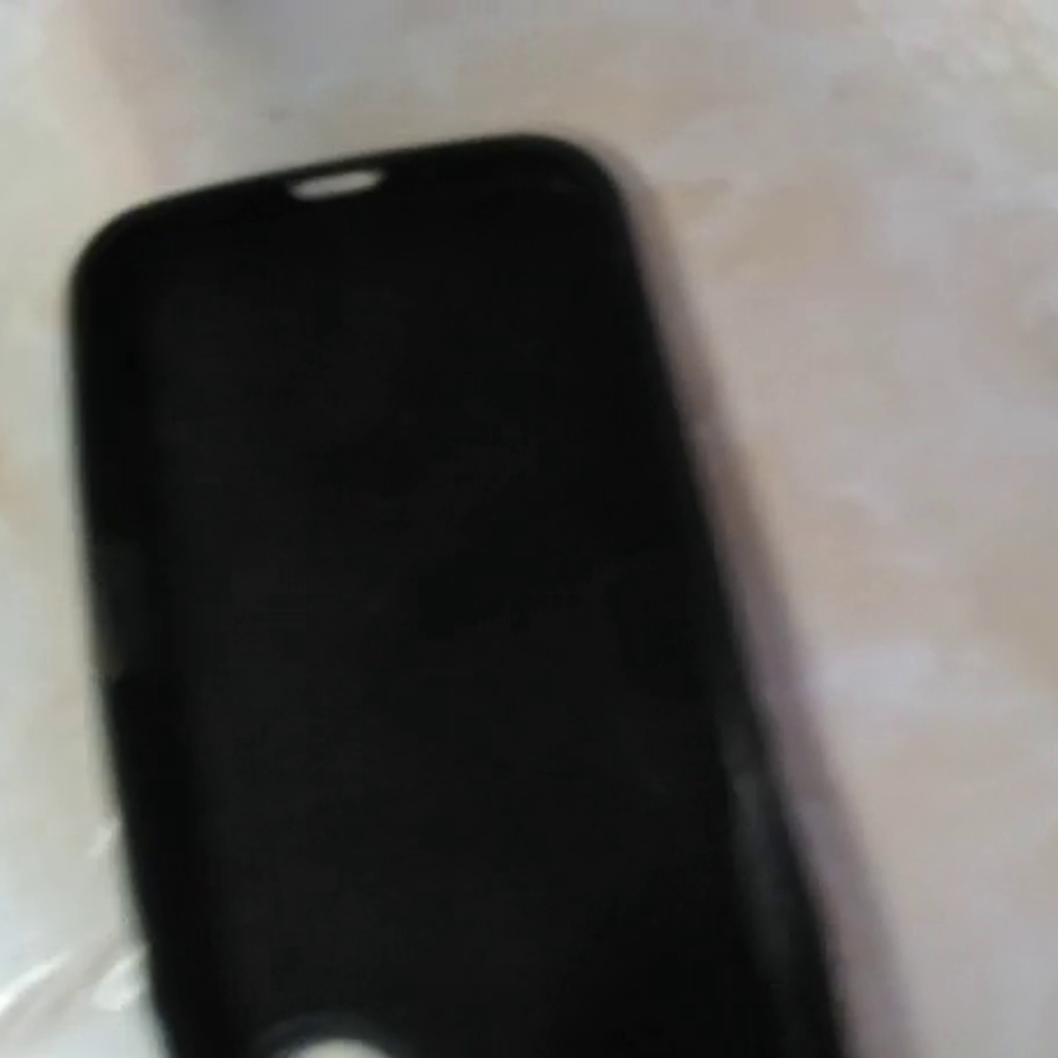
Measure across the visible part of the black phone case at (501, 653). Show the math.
Physical size ≈ 7.9 cm
Endpoints: (110, 727), (730, 610)
Apparent size = √((730 − 110)² + (727 − 610)²) = 631 px
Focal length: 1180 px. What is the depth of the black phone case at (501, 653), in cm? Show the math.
Depth = focal length × physical size ÷ apparent size = 1180 × 7.9 ÷ 631 = 14.8 cm
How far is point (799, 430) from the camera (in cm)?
15.8
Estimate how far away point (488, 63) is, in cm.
16.9
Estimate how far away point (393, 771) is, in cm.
13.8
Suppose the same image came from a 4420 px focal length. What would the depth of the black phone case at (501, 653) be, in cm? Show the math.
Depth = focal length × physical size ÷ apparent size = 4420 × 7.9 ÷ 631 = 55.3 cm
